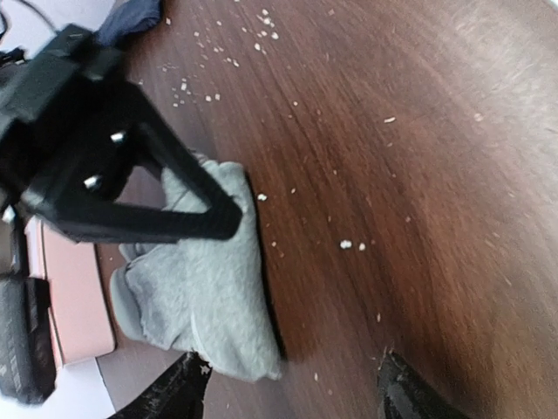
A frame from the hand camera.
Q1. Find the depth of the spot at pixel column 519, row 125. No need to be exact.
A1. 7 cm

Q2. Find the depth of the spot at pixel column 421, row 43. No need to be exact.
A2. 9 cm

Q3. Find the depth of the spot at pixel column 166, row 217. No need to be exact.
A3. 11 cm

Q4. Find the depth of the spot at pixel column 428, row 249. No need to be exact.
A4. 9 cm

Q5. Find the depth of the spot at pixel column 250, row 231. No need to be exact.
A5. 14 cm

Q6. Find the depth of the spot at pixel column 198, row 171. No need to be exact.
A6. 12 cm

